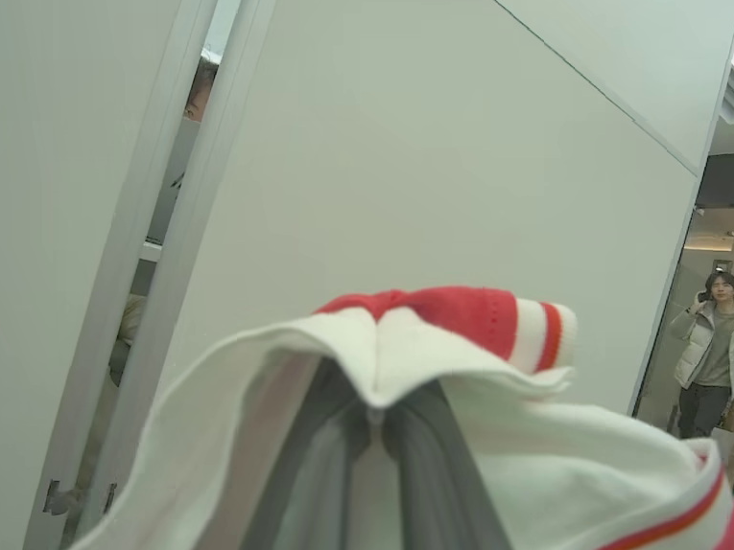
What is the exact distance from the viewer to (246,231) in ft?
1.592

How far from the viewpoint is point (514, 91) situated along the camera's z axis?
0.627m

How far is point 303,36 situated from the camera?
1.578ft

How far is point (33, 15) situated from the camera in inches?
14.76

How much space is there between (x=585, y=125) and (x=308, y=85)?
443mm

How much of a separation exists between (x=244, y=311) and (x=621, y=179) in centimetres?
63.6

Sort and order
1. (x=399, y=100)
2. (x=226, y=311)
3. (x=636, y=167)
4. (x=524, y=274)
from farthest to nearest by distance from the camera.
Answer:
(x=636, y=167) > (x=524, y=274) > (x=399, y=100) > (x=226, y=311)

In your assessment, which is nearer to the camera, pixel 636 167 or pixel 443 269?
pixel 443 269

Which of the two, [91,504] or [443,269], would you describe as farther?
[443,269]

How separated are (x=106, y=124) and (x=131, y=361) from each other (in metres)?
0.228

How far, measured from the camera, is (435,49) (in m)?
0.558

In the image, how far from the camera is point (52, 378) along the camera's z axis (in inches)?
16.94

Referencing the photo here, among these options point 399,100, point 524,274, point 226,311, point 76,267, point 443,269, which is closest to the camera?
point 76,267

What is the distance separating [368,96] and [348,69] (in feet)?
0.118

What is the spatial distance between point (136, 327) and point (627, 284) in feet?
2.505

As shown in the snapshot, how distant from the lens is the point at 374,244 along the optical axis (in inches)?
22.09

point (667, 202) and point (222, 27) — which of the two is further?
point (667, 202)

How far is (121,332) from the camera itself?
45.3 centimetres

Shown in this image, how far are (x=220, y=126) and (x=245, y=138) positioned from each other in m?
0.026

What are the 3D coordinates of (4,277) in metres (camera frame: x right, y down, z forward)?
(-0.316, 0.002, 0.398)

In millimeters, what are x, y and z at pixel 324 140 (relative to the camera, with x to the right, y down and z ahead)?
(-46, -146, 511)

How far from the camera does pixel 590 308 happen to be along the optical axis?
0.774m

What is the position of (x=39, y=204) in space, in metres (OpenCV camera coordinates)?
(-0.286, -0.062, 0.401)
